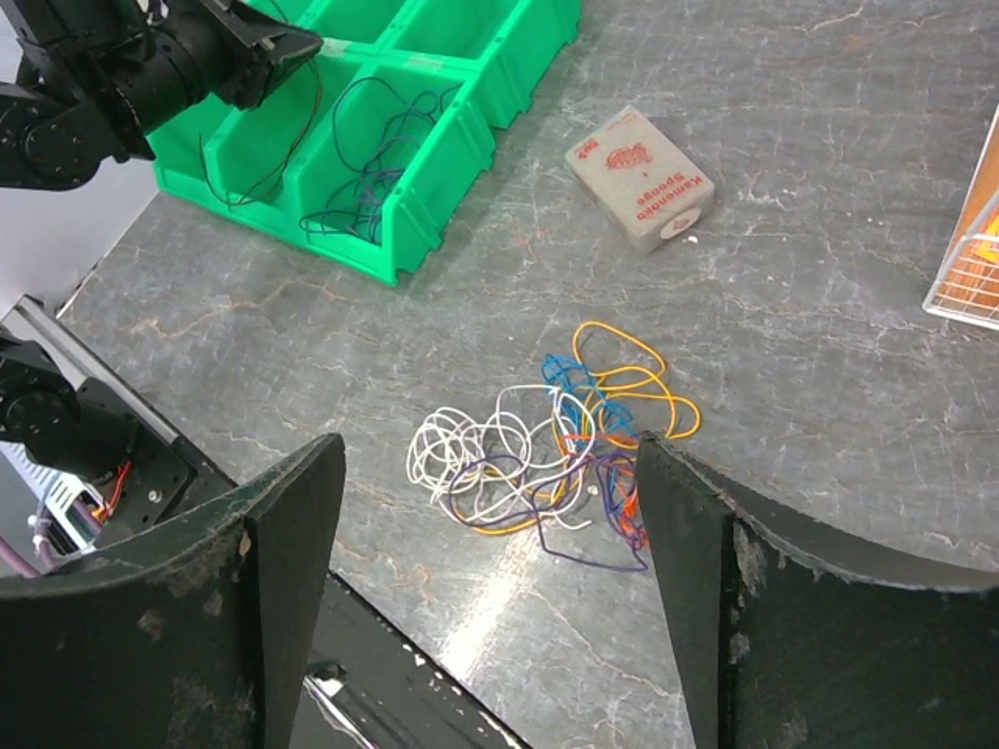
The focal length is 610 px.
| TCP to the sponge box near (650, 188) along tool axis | 0.314 metres. |
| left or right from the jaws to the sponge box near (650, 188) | Right. |
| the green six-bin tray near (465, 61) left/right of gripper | Left. |
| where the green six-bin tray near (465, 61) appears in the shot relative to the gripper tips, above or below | Above. |
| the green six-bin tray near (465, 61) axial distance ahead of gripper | 0.438 metres. |
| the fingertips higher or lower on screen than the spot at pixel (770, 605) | Higher. |
